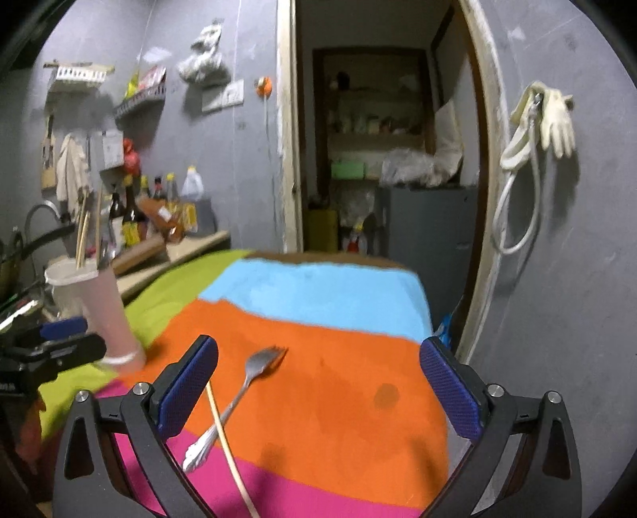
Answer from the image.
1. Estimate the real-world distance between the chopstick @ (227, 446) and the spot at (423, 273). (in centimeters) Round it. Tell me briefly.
Estimated: 115cm.
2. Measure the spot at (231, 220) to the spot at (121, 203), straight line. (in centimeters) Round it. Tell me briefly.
48cm or so.
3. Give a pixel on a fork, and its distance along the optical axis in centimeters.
(259, 362), 23cm
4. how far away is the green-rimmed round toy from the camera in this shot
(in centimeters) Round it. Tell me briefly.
I don't see a green-rimmed round toy.
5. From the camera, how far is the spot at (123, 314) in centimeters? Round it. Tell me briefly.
The spot at (123, 314) sits about 22cm away.
